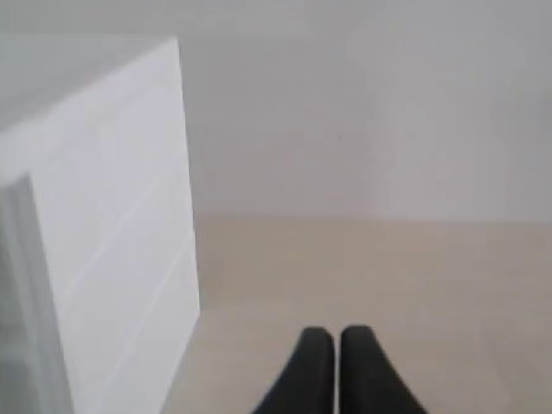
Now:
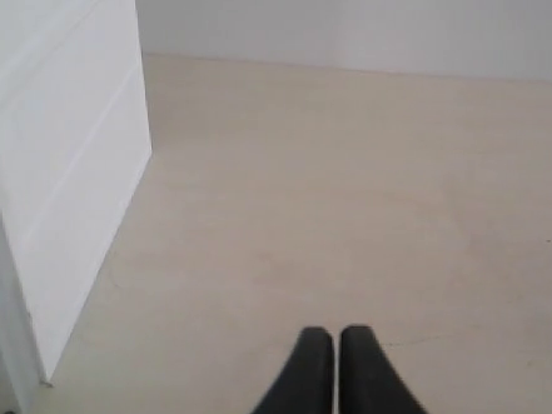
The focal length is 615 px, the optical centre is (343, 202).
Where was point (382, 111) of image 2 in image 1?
[416, 261]
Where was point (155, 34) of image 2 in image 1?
[204, 198]
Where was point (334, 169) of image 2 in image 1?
[373, 322]
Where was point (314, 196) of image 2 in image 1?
hidden
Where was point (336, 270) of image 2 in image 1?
out of view
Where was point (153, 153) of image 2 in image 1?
[201, 313]
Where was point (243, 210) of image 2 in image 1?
hidden
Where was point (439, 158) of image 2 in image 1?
[475, 307]
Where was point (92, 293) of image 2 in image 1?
out of view
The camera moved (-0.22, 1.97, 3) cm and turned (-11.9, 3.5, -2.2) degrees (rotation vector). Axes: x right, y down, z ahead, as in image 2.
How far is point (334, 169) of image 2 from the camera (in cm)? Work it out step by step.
Match in image 1: (373, 322)
Lens distortion: small
Without the rotation = (373, 322) rotated by (11.9, -3.5, 2.2) degrees = (333, 193)
Disparity in y = 193 − 169 = 24 px
Pixels from centre = 193 − 202 = -9 px
Depth = (focal length × move down − pixels from centre × move ahead) / disparity = (615 × 1.97 − (-9) × 3) / 24 = (1211.55 − (-27)) / 24 = 1238.55 / 24 = 51.6 cm
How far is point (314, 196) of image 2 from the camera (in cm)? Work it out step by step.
Match in image 1: hidden, so can't triangulate
Depth ≈ 47.2 cm
